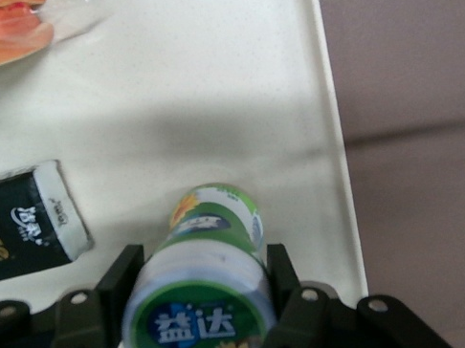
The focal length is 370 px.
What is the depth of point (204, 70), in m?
0.19
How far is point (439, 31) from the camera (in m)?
0.18
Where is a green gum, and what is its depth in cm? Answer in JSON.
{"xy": [202, 285], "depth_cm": 11.6}
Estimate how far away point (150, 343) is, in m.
0.12
